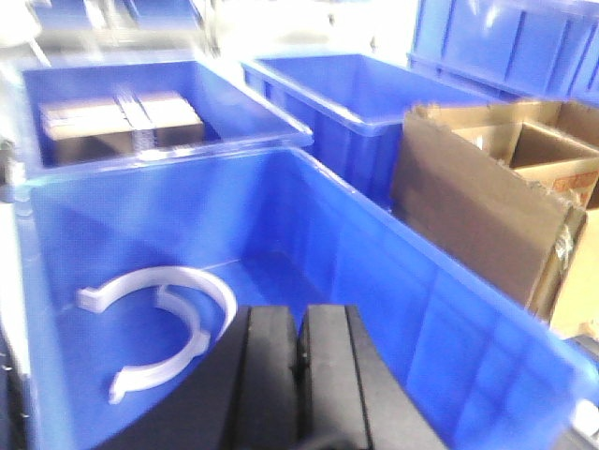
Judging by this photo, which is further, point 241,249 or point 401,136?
point 401,136

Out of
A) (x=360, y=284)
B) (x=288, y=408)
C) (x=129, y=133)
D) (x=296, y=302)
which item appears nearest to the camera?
(x=288, y=408)

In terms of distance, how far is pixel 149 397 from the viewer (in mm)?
450

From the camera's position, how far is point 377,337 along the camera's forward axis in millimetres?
496

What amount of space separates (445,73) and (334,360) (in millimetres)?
1111

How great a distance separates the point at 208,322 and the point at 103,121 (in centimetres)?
47.7

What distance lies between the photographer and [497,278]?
554 mm

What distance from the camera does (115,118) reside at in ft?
2.782

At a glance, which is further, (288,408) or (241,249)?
(241,249)

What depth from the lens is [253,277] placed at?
2.000 ft

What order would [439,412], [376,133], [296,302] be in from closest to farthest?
[439,412], [296,302], [376,133]

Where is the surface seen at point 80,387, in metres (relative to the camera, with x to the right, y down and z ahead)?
(-0.199, 0.176, 0.451)

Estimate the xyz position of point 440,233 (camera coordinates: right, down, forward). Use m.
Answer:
(0.211, 0.041, 0.646)

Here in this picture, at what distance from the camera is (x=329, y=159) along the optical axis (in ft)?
2.621

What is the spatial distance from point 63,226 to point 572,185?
0.654 meters

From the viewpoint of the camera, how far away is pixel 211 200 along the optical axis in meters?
0.575

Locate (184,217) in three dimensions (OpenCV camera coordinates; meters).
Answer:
(-0.125, 0.017, 0.565)

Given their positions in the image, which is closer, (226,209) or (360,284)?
(360,284)

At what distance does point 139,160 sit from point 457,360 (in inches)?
15.06

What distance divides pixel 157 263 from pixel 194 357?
0.140m

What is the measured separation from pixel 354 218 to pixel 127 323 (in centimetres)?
27.9

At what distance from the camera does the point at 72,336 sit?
502 millimetres

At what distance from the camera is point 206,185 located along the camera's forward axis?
0.562 m
